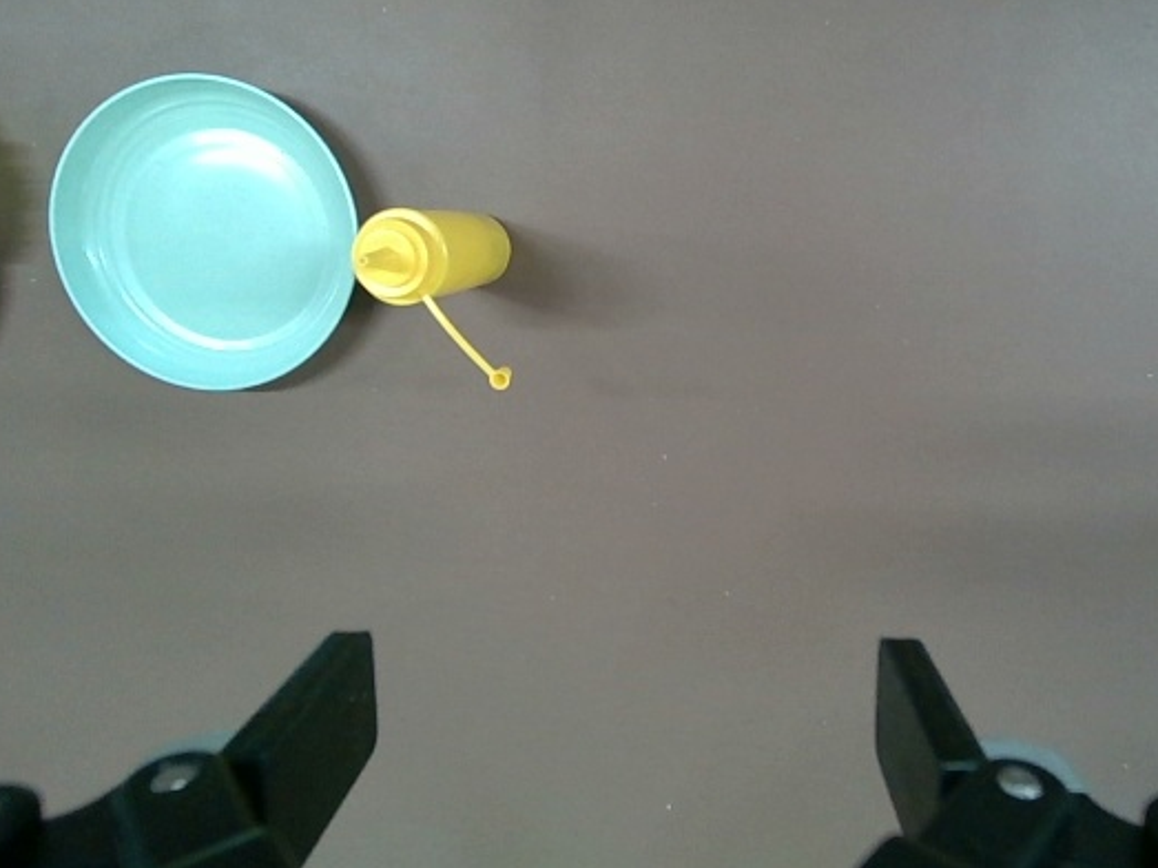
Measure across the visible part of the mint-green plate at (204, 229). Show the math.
Physical span ≈ 19.8 cm
Edge pixels: (202, 76), (202, 388)
Span in pixels = 388 − 76 = 312 px
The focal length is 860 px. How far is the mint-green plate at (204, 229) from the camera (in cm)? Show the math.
Distance from the camera = focal length × physical span / span in pixels = 860 × 19.8 / 312 = 54.6 cm
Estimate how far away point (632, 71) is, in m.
0.537
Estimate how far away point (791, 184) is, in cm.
54.4
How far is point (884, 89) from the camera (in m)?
0.534
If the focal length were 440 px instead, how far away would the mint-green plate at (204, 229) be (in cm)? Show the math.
Distance from the camera = focal length × physical span / span in pixels = 440 × 19.8 / 312 = 27.9 cm
